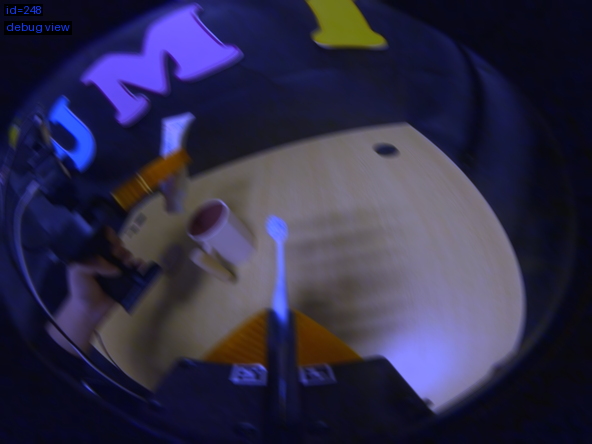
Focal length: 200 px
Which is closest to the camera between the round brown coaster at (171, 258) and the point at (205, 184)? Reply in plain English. The round brown coaster at (171, 258) is closest.
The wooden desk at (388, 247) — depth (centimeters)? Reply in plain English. Looks like 25.8 cm.
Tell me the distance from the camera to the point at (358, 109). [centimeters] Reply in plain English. That's 40.2 cm.
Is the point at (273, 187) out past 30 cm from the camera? yes
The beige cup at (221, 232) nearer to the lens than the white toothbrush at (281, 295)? no
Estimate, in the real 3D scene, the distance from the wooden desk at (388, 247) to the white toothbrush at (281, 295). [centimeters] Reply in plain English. I'd say 18.6 cm.
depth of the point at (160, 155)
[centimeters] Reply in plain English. 45.5 cm from the camera.
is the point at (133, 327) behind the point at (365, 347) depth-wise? yes
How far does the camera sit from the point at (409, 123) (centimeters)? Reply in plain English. The depth is 42.8 cm.
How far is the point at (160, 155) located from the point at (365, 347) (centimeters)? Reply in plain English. Around 68.4 cm.
